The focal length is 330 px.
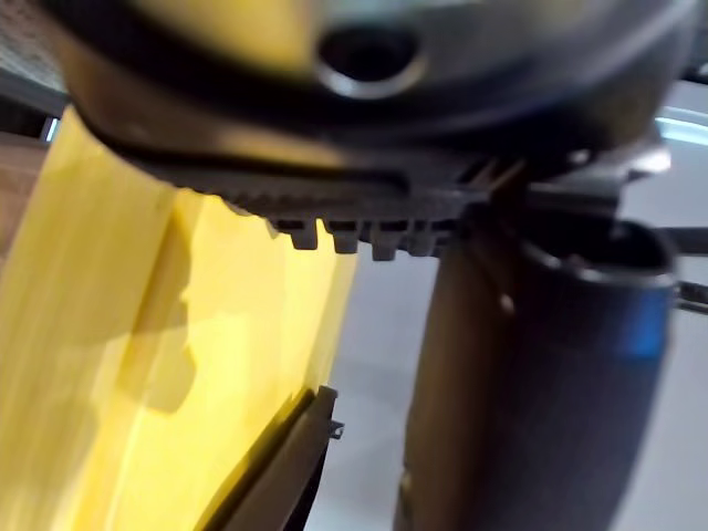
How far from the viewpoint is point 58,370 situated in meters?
0.090

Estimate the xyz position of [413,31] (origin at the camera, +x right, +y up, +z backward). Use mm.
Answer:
(5, 30, -39)

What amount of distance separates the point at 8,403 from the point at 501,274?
13.3 centimetres

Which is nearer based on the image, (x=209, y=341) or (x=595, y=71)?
(x=595, y=71)

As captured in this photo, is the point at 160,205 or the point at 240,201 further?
the point at 160,205

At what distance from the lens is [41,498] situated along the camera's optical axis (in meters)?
0.089

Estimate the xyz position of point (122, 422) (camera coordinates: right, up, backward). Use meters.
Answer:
(-0.072, -0.041, -0.096)

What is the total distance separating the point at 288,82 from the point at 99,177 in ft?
0.296

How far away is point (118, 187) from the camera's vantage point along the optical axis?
98mm

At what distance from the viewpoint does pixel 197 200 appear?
0.112 m

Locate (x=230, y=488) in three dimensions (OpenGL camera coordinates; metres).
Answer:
(-0.073, -0.109, -0.175)

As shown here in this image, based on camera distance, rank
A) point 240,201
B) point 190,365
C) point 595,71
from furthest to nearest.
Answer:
point 190,365 > point 240,201 > point 595,71

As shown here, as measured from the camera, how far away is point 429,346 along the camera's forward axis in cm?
6.8

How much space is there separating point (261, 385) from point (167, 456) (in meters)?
0.065

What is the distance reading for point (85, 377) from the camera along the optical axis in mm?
90

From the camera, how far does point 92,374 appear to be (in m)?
0.090

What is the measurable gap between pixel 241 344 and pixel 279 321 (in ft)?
0.124

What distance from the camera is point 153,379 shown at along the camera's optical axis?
0.329 feet

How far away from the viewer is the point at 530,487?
0.165 feet

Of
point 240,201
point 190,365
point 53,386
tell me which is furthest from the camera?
point 190,365

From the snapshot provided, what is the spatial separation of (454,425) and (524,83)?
5.3 cm

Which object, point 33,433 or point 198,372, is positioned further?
point 198,372
